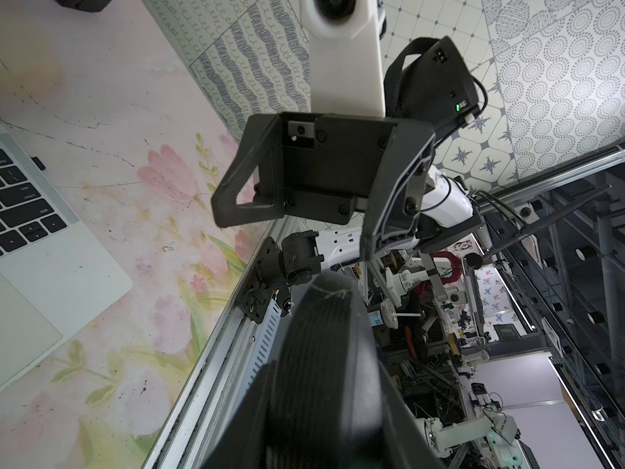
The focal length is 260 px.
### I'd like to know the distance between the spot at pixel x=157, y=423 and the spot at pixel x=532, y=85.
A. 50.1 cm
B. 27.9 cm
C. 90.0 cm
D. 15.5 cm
C. 90.0 cm

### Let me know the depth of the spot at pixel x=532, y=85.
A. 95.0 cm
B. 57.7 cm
B. 57.7 cm

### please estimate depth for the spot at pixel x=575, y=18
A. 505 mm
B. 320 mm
A. 505 mm

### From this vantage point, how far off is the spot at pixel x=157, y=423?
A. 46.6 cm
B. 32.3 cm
B. 32.3 cm

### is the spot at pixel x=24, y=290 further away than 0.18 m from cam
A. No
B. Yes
B. Yes

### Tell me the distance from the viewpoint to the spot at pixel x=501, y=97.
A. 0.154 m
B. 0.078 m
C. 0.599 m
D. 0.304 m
C. 0.599 m

